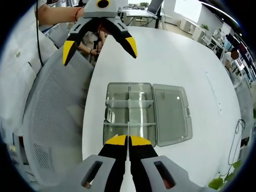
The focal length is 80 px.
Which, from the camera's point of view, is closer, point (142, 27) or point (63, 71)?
point (63, 71)

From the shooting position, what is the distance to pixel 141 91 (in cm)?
24.4

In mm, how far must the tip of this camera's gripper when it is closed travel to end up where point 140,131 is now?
92

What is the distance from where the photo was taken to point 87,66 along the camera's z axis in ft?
0.92

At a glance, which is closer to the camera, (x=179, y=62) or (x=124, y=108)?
(x=124, y=108)

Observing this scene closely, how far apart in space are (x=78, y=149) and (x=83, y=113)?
12.3cm

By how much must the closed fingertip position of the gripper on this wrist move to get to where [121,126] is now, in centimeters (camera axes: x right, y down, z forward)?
(-2.2, 1.4, 8.9)

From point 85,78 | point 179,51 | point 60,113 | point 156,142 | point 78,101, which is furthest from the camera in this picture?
point 179,51

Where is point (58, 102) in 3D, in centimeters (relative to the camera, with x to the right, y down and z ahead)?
(-20.0, 1.3, 18.3)

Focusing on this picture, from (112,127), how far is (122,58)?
26.4 cm

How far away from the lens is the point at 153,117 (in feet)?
0.64

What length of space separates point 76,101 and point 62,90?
0.06 meters

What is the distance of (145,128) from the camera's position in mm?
212

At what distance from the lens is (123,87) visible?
9.02 inches

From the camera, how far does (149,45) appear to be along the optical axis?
1.230 feet

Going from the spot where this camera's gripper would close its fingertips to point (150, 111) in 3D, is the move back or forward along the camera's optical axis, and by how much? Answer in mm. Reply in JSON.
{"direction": "forward", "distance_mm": 91}

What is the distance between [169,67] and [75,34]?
13.44 inches

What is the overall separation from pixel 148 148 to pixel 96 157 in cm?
5.1

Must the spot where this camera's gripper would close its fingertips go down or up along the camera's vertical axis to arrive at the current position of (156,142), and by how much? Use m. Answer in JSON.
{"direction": "down", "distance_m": 0.035}

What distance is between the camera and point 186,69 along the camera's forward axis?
0.31 meters

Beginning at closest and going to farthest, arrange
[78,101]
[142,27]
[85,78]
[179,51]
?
[78,101] → [85,78] → [179,51] → [142,27]

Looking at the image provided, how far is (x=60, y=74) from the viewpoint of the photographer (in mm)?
189

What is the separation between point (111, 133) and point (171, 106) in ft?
0.58

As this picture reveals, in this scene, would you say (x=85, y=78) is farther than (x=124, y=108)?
Yes

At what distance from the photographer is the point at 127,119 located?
0.733 ft

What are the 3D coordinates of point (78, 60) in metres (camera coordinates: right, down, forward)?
(-0.173, -0.130, 0.241)

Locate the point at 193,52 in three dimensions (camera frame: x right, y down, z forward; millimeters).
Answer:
(446, -315, 391)
